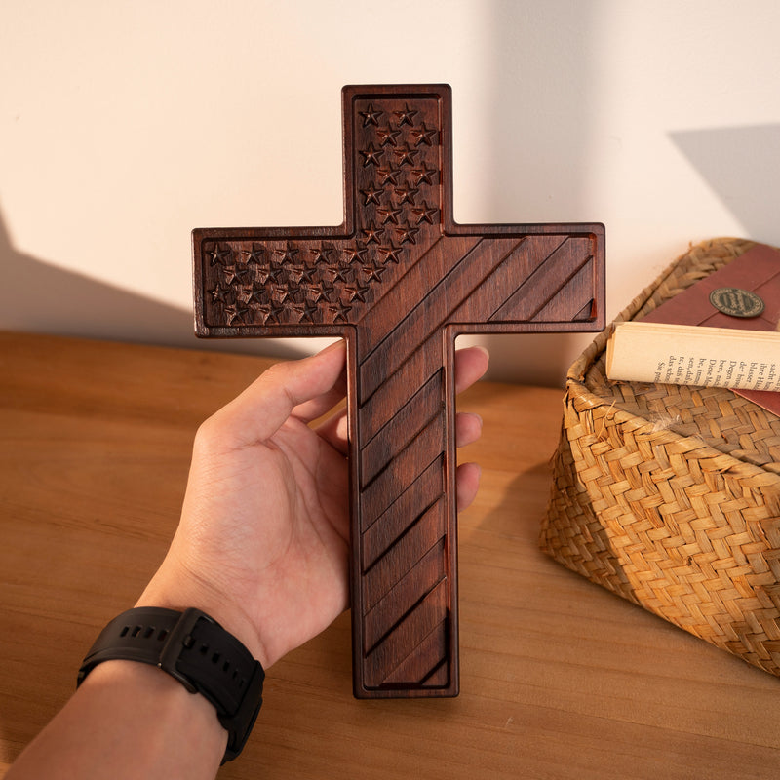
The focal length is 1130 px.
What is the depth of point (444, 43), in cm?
60.6
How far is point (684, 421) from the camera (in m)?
0.534
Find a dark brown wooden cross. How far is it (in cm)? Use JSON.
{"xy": [403, 353], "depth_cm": 54.0}
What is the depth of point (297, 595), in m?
0.557
